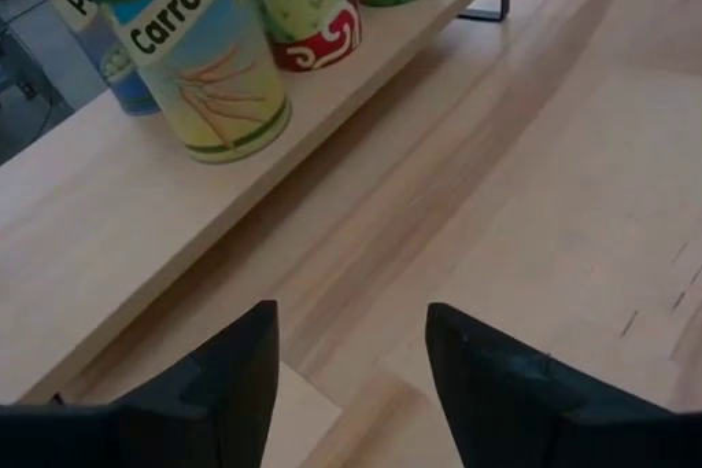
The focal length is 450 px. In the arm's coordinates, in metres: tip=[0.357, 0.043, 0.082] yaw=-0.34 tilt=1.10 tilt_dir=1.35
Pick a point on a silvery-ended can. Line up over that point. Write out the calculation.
Silvery-ended can: at (194, 39)
Where the gripper would land: (396, 448)
Error right in the image ≈ -0.060 m
Error up in the image ≈ 0.134 m
Image right, in the arm's axes = (cos(yaw), sin(yaw)) = (cos(-0.34), sin(-0.34)) = (0.943, -0.333)
Image up, in the arm's axes = (-sin(yaw), cos(yaw)) = (0.333, 0.943)
Move = error right · image right + error up · image up = -0.060 · (0.943, -0.333) + 0.134 · (0.333, 0.943) = (-0.012, 0.146) m
Target = tip + move = (0.357, 0.043) + (-0.012, 0.146) = (0.345, 0.189) m
Distance to move = √((-0.012)² + 0.146²) = 0.146 m
Lined up before the move (within 0.02 m)? 0.146 ≥ 0.02, so no
